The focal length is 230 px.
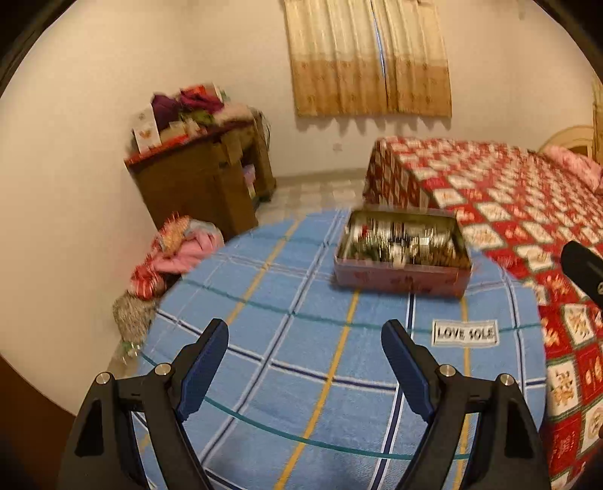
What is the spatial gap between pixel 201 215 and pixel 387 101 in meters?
1.82

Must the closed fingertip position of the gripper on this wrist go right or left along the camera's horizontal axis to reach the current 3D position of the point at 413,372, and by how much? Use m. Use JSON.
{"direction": "right", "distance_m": 0.041}

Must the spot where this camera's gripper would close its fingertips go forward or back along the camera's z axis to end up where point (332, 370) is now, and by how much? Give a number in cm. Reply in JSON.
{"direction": "forward", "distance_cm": 10.7}

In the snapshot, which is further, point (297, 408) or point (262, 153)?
point (262, 153)

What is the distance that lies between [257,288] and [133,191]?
4.099 ft

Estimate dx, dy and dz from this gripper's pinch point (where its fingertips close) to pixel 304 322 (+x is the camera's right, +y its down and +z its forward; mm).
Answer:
(0, 47, 167)

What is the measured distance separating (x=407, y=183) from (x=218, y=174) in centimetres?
88.7

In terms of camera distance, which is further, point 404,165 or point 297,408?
point 404,165

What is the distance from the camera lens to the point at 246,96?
1706 mm

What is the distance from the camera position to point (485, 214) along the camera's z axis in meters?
0.43

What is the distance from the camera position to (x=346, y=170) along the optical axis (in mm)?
2166

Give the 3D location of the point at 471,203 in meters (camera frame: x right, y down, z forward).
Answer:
(0.439, -0.149, 0.479)

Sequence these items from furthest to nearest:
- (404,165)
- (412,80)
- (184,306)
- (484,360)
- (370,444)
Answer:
(412,80) > (404,165) > (184,306) > (484,360) > (370,444)

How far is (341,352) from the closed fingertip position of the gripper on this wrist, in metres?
0.15

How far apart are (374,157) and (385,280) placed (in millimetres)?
1230

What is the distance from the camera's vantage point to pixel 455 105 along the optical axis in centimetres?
153.6

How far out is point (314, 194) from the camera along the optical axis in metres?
2.04

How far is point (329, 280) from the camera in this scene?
0.35m

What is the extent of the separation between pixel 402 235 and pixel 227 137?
1.02 metres

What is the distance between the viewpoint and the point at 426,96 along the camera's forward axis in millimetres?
1513

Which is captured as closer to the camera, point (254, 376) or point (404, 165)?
point (254, 376)

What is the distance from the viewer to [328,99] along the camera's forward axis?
1678mm

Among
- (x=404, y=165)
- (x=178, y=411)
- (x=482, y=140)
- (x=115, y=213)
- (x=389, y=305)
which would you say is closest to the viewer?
(x=178, y=411)

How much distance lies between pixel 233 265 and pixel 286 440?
299mm

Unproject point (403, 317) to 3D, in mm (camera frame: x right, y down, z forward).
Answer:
(128, 74, 275)

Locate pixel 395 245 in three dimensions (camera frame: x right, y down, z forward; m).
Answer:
(0.158, -0.024, 0.378)

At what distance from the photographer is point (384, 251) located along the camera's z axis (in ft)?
1.20
